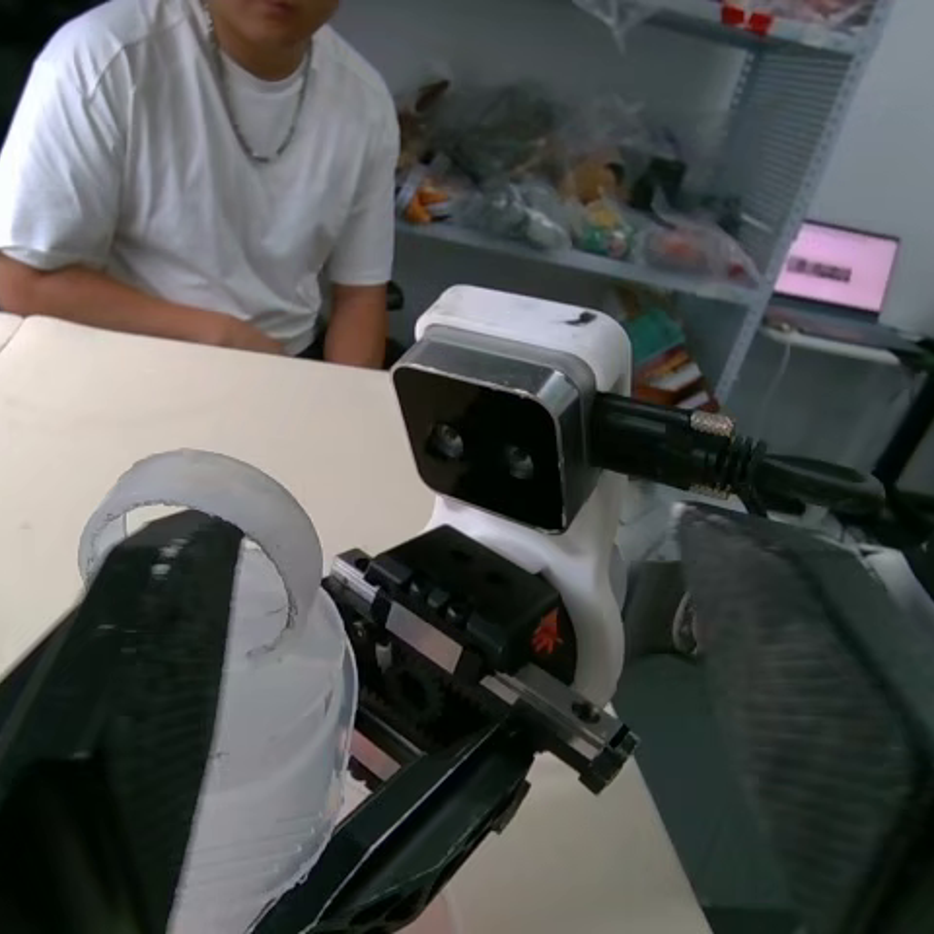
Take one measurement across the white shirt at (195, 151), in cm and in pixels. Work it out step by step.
True size ≈ 47.3 cm
Edges: (25, 95), (391, 216)
Apparent size = √((391 − 25)² + (216 − 95)²) = 385 px
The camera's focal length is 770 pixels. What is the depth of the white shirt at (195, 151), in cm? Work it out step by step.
Depth = focal length × true size ÷ apparent size = 770 × 47.3 ÷ 385 = 94.6 cm
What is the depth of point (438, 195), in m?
1.471
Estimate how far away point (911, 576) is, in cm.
29.1
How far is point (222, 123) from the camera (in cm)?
87.9
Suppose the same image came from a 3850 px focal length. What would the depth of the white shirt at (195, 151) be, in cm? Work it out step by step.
Depth = focal length × true size ÷ apparent size = 3850 × 47.3 ÷ 385 = 473.0 cm
